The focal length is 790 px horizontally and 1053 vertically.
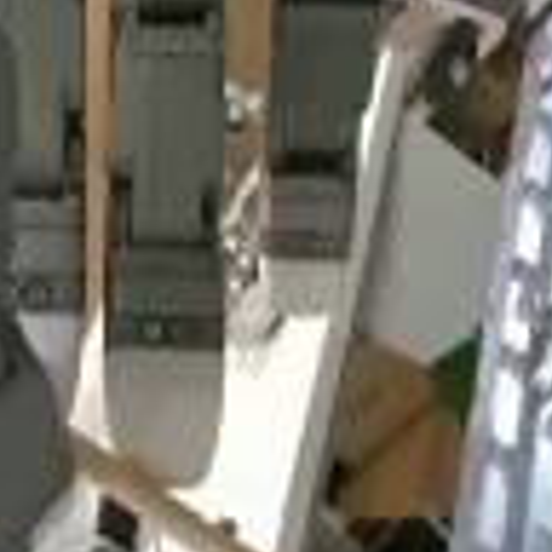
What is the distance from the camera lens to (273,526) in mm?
553

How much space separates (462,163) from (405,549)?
0.34 meters

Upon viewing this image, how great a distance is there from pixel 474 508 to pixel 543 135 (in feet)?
0.37

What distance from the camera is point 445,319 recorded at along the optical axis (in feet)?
2.30

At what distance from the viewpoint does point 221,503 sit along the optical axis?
66.4 centimetres

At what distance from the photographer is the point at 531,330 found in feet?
0.88

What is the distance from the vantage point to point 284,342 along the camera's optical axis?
67.3 centimetres

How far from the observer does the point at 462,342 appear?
2.323ft

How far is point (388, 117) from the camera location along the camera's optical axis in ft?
2.26

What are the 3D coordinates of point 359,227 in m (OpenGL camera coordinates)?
(0.064, 0.030, -0.645)

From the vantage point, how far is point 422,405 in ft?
6.33

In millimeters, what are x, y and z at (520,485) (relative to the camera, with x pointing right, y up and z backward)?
(69, -46, -245)

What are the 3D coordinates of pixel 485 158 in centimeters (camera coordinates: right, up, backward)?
(55.2, 24.1, -223.2)

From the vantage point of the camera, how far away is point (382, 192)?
0.68 metres
